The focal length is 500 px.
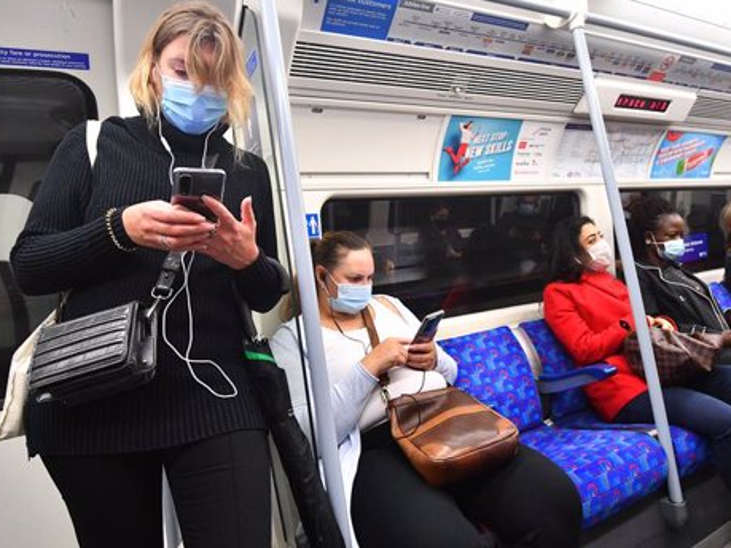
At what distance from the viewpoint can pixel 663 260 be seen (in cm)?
306

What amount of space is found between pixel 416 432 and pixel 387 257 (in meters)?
1.33

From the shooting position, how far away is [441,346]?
104 inches

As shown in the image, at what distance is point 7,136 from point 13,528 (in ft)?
5.27

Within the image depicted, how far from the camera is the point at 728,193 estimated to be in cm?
480

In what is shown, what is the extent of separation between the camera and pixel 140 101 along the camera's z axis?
133cm

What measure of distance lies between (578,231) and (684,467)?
1.32m

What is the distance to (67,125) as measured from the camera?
2.23m

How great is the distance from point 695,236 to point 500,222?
2586 mm

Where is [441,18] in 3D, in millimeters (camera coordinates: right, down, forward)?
(384, -1268, 2383)

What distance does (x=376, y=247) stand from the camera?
9.24 ft

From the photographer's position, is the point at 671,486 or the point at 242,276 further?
the point at 671,486

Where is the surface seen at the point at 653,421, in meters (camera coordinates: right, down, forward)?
(1.41, 0.71, 2.35)

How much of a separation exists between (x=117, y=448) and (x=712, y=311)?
315 cm

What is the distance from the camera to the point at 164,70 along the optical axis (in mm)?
1292

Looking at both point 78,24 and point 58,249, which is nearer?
point 58,249

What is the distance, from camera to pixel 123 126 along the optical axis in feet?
4.39

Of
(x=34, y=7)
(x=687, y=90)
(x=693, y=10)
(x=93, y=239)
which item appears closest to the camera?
(x=93, y=239)

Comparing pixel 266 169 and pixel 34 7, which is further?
pixel 34 7

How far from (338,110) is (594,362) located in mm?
1913

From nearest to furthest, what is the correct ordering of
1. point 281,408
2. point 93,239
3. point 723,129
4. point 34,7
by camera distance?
point 93,239 → point 281,408 → point 34,7 → point 723,129

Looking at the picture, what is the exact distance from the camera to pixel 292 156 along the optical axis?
55.8 inches

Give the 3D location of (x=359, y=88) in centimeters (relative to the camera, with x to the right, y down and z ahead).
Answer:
(-2, -95, 250)
